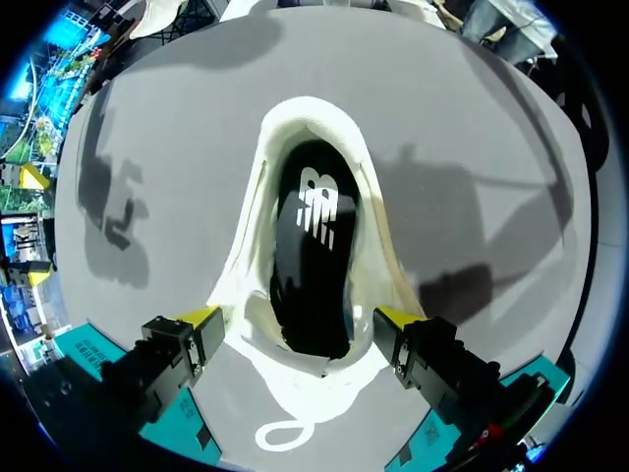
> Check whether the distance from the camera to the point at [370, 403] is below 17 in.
yes
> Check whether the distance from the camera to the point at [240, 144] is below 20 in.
yes
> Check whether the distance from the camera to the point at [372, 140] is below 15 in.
yes
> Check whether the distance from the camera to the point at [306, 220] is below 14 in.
yes
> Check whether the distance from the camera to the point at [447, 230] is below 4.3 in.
no
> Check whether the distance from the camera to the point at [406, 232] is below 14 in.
yes
